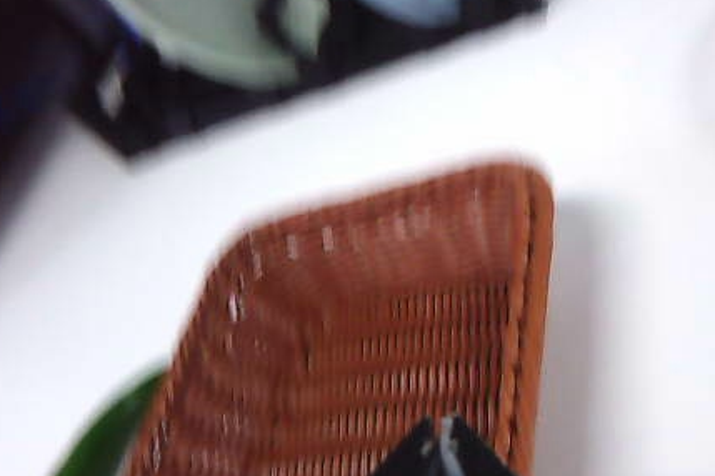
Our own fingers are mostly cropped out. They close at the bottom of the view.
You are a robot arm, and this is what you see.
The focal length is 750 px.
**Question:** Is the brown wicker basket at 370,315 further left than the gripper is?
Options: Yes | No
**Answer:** Yes

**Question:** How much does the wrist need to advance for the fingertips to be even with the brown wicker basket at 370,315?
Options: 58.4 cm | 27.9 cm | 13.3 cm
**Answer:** 27.9 cm

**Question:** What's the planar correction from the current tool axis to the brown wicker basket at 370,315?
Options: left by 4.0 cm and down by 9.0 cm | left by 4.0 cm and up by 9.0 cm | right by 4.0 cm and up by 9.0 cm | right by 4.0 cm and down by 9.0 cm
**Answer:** left by 4.0 cm and down by 9.0 cm

